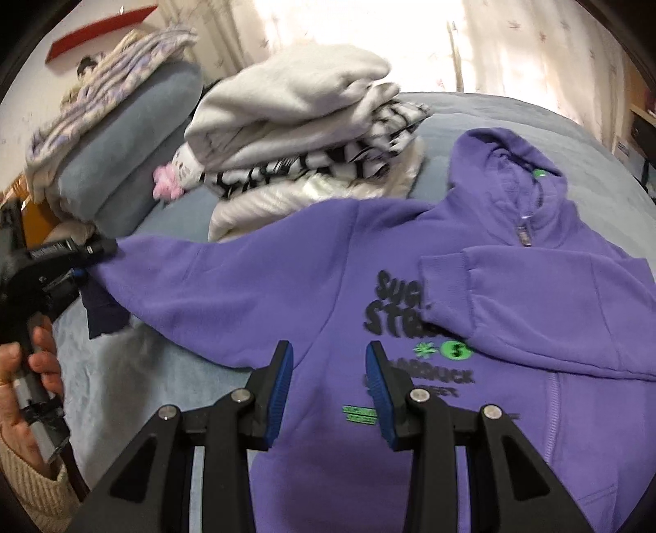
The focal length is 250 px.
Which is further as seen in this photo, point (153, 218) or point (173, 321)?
point (153, 218)

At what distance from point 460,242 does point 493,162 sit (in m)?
0.230

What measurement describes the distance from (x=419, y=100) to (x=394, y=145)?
0.730 metres

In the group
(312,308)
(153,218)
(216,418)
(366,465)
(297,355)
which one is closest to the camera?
(216,418)

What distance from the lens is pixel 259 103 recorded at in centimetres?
21.8

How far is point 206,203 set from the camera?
0.502 m

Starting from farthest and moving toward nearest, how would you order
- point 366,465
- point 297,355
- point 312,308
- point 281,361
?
point 312,308, point 297,355, point 366,465, point 281,361

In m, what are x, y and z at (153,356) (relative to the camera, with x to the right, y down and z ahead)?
(-0.228, 0.096, 0.257)

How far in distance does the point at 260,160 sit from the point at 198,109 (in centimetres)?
12.1

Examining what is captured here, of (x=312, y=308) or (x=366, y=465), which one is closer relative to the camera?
(x=366, y=465)

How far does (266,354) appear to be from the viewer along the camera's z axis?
0.216 m

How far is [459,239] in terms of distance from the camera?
0.253 meters

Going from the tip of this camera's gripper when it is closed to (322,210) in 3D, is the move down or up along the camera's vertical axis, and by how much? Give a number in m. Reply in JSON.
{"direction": "up", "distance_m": 0.113}

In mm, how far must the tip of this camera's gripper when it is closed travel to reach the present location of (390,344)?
93

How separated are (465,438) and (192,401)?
0.813ft

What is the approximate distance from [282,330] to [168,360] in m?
0.161

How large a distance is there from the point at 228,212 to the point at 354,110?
224 mm

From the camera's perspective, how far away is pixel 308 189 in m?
0.274

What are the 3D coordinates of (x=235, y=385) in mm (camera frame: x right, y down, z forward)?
(-91, 99, 216)

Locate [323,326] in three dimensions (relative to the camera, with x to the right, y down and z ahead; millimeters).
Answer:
(-5, 40, 229)

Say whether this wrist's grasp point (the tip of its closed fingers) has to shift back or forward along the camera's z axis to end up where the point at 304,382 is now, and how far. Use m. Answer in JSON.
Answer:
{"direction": "forward", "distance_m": 0.064}

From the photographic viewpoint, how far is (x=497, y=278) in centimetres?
21.5

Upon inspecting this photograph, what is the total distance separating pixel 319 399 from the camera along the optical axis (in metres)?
0.187

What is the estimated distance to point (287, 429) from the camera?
0.172 metres

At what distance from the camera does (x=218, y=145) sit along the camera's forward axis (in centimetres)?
27.9

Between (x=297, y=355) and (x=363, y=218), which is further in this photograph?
(x=363, y=218)

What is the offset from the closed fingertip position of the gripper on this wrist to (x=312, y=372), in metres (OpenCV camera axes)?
(-0.016, 0.038, 0.070)
